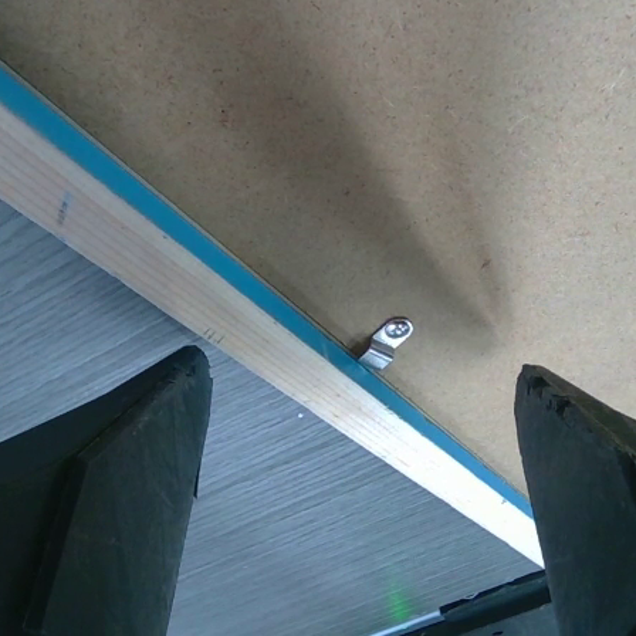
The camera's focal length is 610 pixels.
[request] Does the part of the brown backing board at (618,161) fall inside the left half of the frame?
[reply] no
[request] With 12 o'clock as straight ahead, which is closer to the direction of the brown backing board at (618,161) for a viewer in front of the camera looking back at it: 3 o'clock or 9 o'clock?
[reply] 9 o'clock
